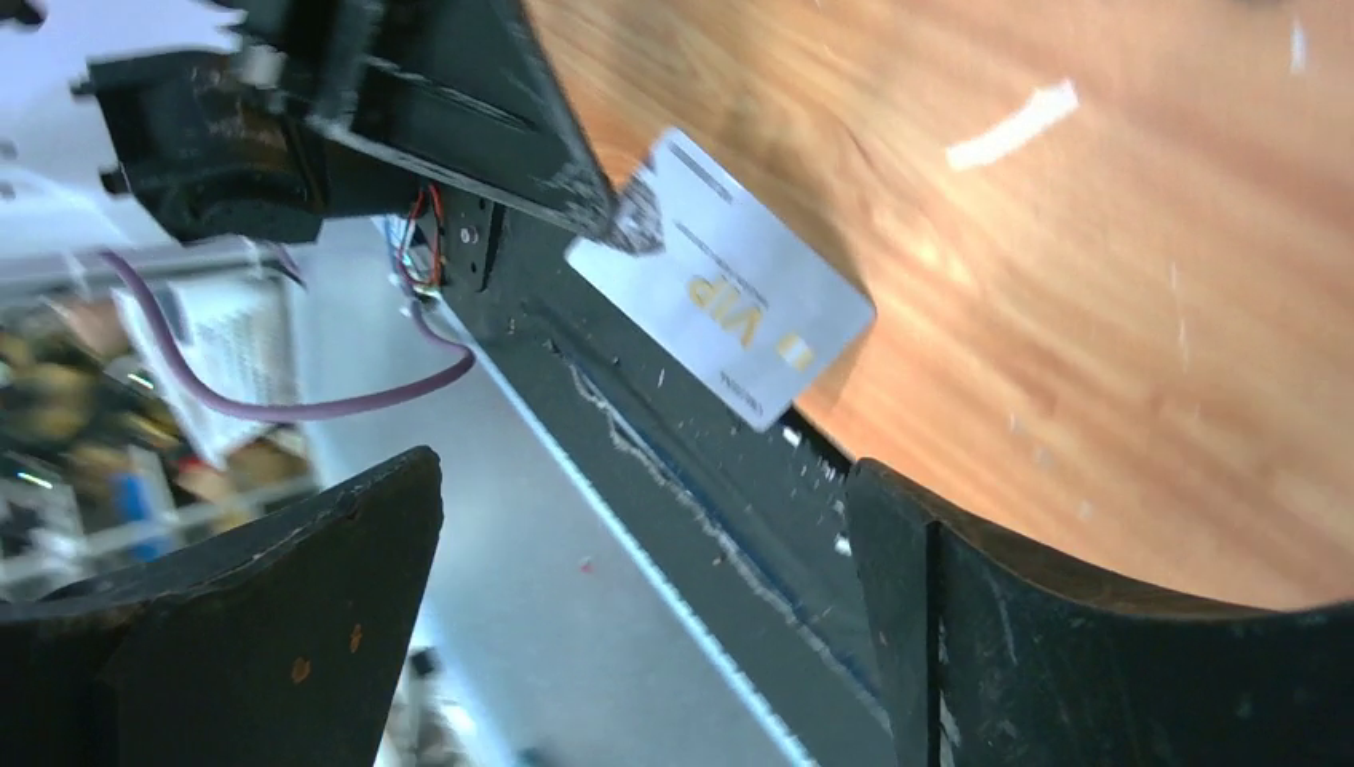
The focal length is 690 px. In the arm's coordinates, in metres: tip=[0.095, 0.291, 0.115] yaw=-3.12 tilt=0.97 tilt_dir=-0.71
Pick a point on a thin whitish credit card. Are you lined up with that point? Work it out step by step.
Thin whitish credit card: at (698, 264)
Going straight down, the gripper lands at: (889, 371)
Offset right in the picture ≈ -0.047 m
Offset up in the picture ≈ 0.033 m
Picture right, in the arm's axes = (cos(yaw), sin(yaw)) = (cos(-3.12), sin(-3.12)) = (-1.000, -0.022)
Picture up, in the arm's axes = (-sin(yaw), cos(yaw)) = (0.022, -1.000)
Move = offset right · picture right + offset up · picture up = -0.047 · (-1.000, -0.022) + 0.033 · (0.022, -1.000) = (0.048, -0.032) m
New position = tip + move = (0.095, 0.291) + (0.048, -0.032) = (0.143, 0.259) m
Length of the move = √(0.048² + (-0.032)²) = 0.058 m
Lined up (within 0.02 m)? 0.058 ≥ 0.02, so no
